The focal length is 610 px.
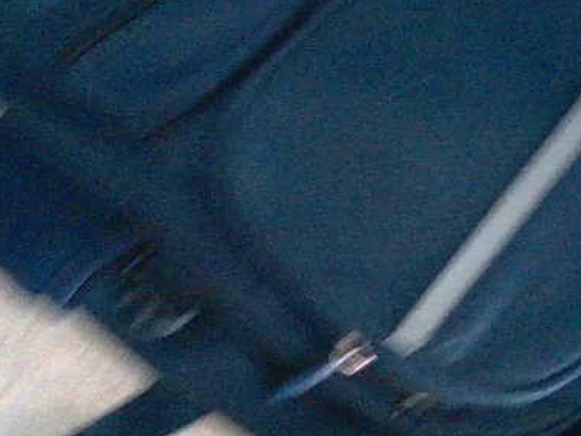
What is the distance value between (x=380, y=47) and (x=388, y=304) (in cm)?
10.0

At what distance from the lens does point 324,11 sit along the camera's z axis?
0.238 meters

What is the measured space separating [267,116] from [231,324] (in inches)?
2.99

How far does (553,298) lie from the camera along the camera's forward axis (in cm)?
21.4

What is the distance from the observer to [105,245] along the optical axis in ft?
0.736

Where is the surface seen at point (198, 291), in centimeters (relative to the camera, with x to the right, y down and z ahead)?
(-3.3, 2.7, 22.1)

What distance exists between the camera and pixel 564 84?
9.66 inches

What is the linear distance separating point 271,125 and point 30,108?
91 mm

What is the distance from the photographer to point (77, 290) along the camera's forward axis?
0.718 ft

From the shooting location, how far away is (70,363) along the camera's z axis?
27.9 cm

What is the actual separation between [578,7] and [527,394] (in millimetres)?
169

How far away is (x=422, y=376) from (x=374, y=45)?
0.125 m

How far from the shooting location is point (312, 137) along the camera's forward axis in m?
0.219

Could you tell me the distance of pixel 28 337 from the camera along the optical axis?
0.281 meters

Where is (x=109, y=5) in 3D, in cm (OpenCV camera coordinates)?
(-6.9, -8.2, 24.5)

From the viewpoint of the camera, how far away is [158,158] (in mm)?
228

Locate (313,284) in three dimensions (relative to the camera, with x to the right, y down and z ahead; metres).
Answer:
(0.008, 0.022, 0.203)

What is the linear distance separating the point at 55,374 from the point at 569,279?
0.735 feet
